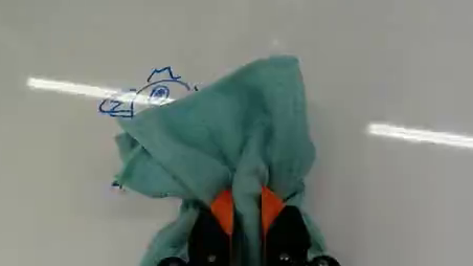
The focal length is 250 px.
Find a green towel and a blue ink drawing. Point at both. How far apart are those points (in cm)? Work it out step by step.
Green towel: at (238, 133), depth ≈ 17.9 cm
Blue ink drawing: at (163, 88), depth ≈ 24.3 cm
Difference across the image ≈ 8.9 cm
Depth difference = 24.3 - 17.9 = 6.4 cm
Distance = sqrt(difference across the image^2 + depth difference^2) = sqrt(8.9^2 + 6.4^2) = 11.0 cm
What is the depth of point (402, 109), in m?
0.220
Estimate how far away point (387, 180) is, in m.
0.204
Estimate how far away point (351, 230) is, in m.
0.196
